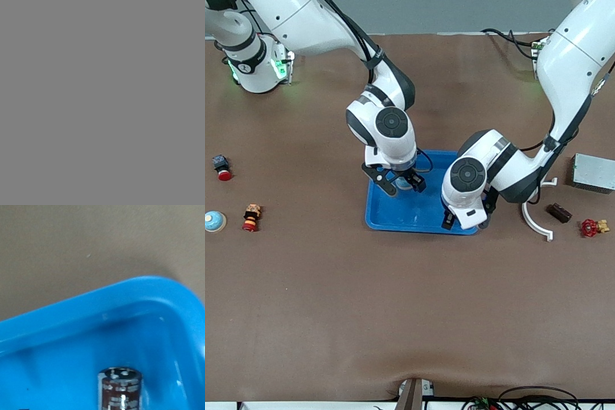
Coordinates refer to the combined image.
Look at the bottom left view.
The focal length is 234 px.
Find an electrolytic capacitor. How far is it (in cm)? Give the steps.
Pixel: (119, 405)
Opposite edges: (99, 406), (139, 406)
Size in pixels = 139 - 99 = 40 px
Actual size: about 2.6 cm
Depth = focal length * actual size / size in pixels = 234 * 2.6 / 40 = 15.2 cm
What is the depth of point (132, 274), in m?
0.16
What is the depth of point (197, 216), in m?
0.15
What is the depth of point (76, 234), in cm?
16.4
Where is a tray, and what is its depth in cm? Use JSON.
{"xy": [195, 318], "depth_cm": 12.9}
